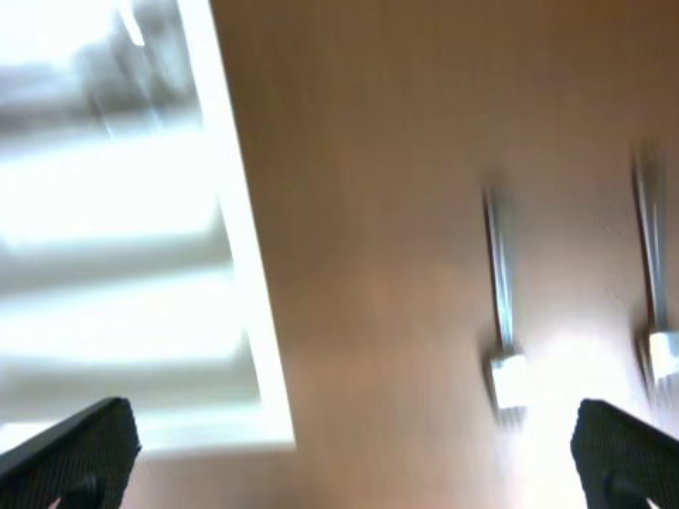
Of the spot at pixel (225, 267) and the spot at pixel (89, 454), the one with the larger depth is the spot at pixel (225, 267).
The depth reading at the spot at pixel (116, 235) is 14 inches.
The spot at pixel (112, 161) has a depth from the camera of 14 inches.
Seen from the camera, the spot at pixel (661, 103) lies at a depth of 12 inches.
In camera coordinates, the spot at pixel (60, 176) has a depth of 14 inches.
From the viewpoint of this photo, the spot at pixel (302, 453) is 16 inches away.
